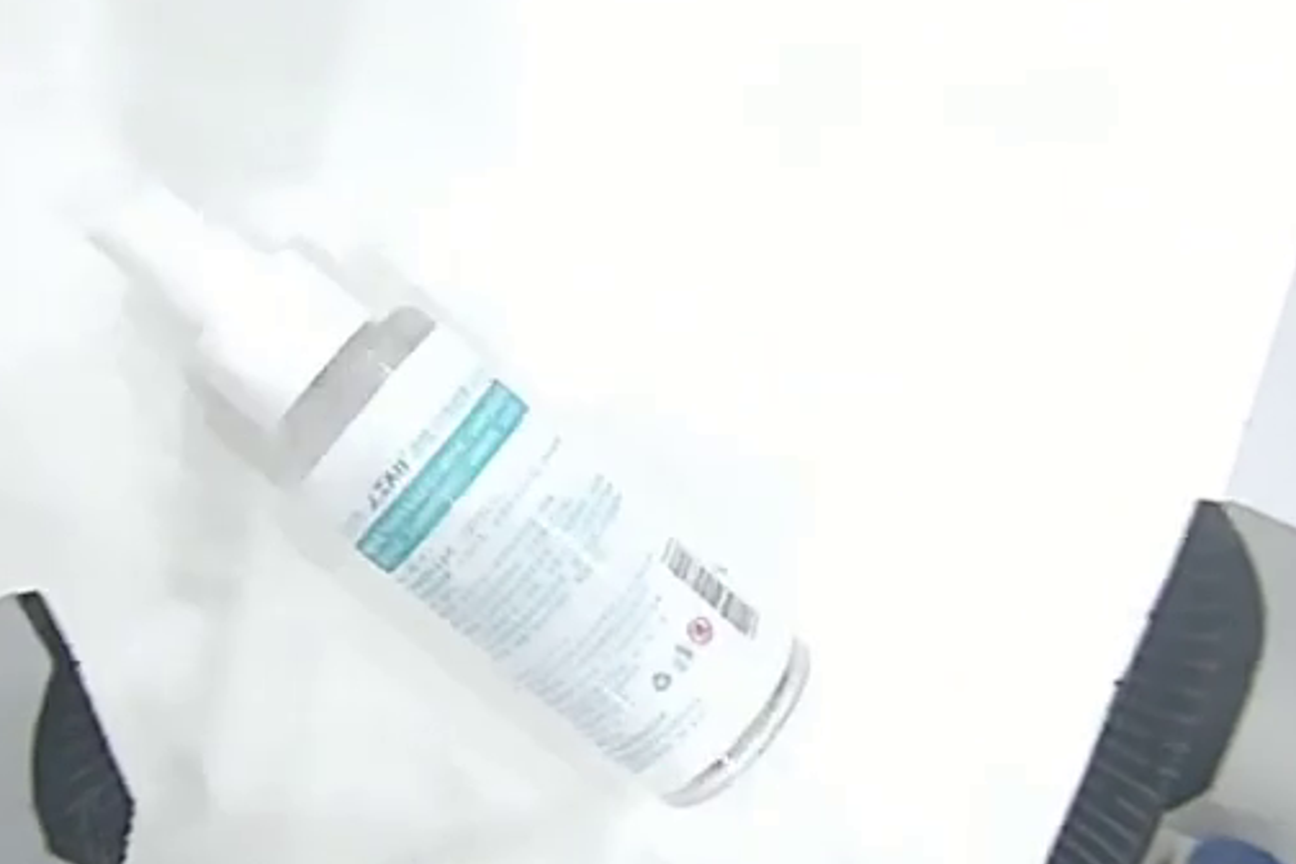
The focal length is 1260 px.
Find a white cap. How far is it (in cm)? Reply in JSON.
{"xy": [268, 322], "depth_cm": 20.1}
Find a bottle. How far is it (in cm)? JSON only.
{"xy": [451, 492], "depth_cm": 20.0}
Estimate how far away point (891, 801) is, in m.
0.263
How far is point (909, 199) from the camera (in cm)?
24.4
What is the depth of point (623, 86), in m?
0.235
